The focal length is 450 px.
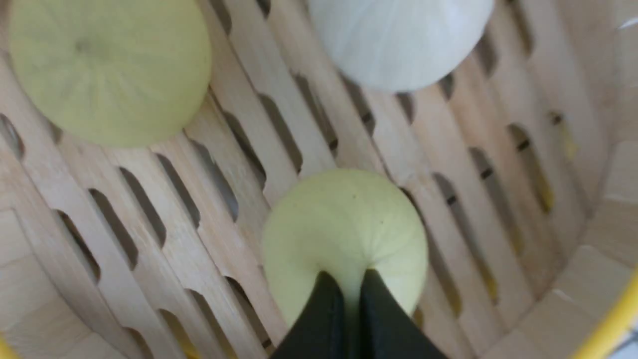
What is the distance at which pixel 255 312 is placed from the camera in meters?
0.172

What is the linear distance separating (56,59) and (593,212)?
177 mm

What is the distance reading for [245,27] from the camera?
158mm

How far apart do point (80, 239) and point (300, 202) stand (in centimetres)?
9.5

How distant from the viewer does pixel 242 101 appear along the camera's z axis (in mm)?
162

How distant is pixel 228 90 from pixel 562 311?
0.445ft

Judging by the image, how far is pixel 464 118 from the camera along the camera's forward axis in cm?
16.0

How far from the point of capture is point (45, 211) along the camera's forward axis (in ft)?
0.544

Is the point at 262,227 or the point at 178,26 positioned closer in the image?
the point at 178,26

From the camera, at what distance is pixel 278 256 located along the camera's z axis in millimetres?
136

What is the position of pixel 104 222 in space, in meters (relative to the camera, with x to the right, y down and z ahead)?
(-0.083, 0.013, 0.168)

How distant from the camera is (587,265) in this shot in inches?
5.83

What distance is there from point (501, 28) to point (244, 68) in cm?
9.0

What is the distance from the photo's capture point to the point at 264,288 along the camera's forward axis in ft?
0.562

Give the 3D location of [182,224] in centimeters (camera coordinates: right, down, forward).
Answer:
(-5.4, 1.4, 16.8)

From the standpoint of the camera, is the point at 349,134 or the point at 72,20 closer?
the point at 72,20

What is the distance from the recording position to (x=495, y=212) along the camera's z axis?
162mm

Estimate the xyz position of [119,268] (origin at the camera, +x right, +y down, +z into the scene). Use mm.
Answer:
(-78, 30, 170)

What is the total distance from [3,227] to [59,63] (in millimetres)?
68

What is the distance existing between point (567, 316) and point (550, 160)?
0.052 m
